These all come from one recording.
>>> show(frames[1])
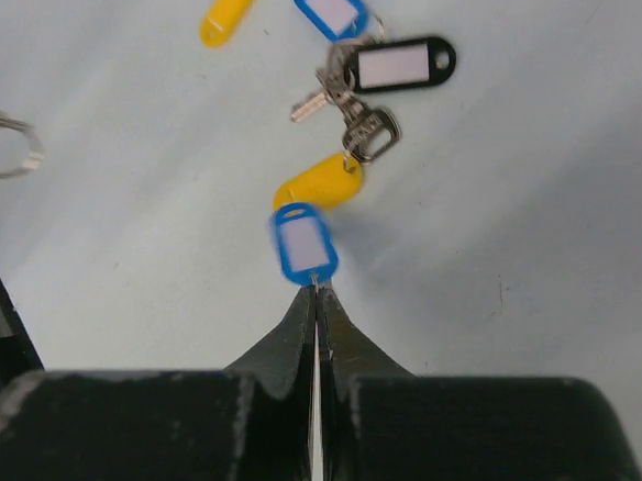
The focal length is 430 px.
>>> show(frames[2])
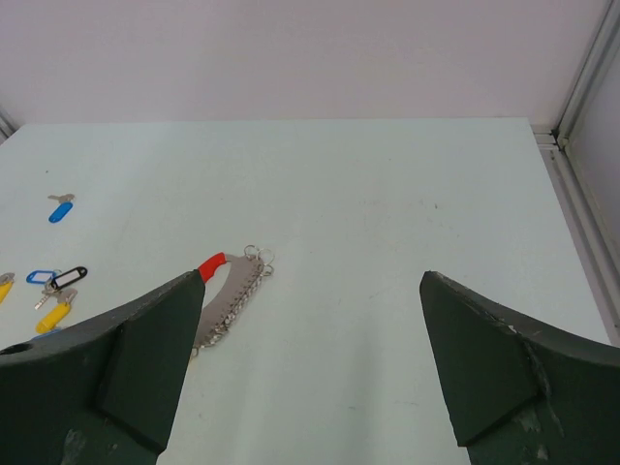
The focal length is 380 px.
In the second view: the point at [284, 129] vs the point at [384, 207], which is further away The point at [284, 129] is the more distant one.
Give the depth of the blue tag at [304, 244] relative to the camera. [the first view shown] About 17.8 cm.
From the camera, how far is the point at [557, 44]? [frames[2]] Approximately 57.3 cm.
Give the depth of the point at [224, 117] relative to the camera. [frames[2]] I'd say 77.8 cm.
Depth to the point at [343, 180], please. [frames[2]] About 61.4 cm.
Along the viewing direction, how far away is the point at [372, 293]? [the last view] Depth: 47.4 cm.
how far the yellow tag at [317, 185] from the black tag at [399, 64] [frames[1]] Approximately 6.4 cm.
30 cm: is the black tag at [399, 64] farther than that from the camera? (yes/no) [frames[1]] No.
